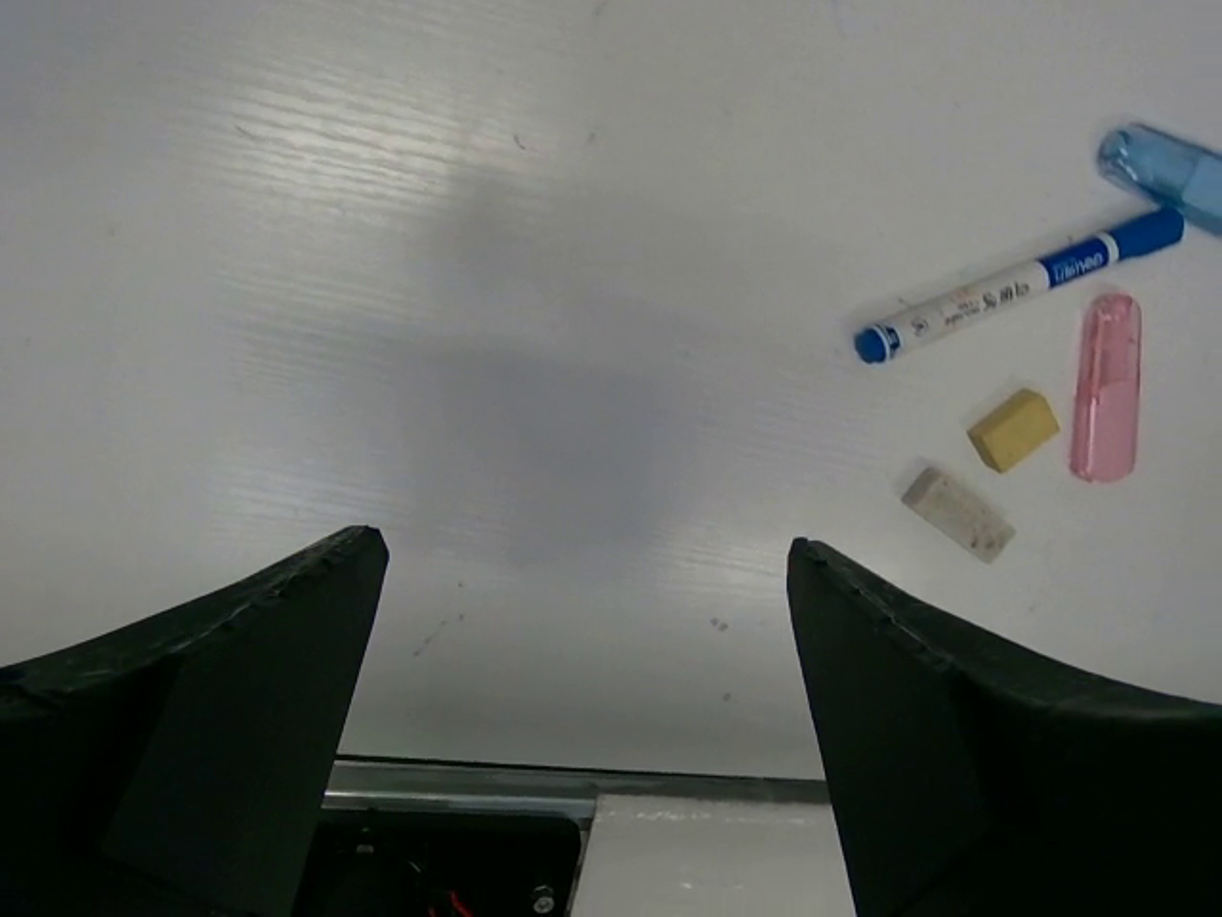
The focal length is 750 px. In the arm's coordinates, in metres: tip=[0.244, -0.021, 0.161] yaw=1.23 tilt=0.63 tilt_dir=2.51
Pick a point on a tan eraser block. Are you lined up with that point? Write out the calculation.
Tan eraser block: pixel (1020, 425)
Spot straight below the gripper: (520, 400)
Gap right in the picture ≈ 0.215 m
Gap up in the picture ≈ -0.016 m
Picture right, in the arm's axes = (cos(yaw), sin(yaw)) = (cos(1.23), sin(1.23)) = (0.334, 0.942)
Picture up, in the arm's axes = (-sin(yaw), cos(yaw)) = (-0.942, 0.334)
Move = gap right × picture right + gap up × picture up = 0.215 × (0.334, 0.942) + (-0.016) × (-0.942, 0.334) = (0.087, 0.197) m
Goal = tip + move = (0.244, -0.021) + (0.087, 0.197) = (0.331, 0.176) m
Length of the move = √(0.087² + 0.197²) = 0.215 m
Lined up (within 0.02 m)? 0.215 ≥ 0.02, so no
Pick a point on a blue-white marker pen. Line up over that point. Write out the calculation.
Blue-white marker pen: pixel (1156, 230)
Spot straight below the gripper: (520, 400)
Gap right in the picture ≈ 0.261 m
Gap up in the picture ≈ 0.065 m
Picture right, in the arm's axes = (cos(yaw), sin(yaw)) = (cos(1.23), sin(1.23)) = (0.334, 0.942)
Picture up, in the arm's axes = (-sin(yaw), cos(yaw)) = (-0.942, 0.334)
Move = gap right × picture right + gap up × picture up = 0.261 × (0.334, 0.942) + 0.065 × (-0.942, 0.334) = (0.026, 0.268) m
Goal = tip + move = (0.244, -0.021) + (0.026, 0.268) = (0.270, 0.247) m
Length of the move = √(0.026² + 0.268²) = 0.269 m
Already lined up (within 0.02 m)? 0.269 ≥ 0.02, so no
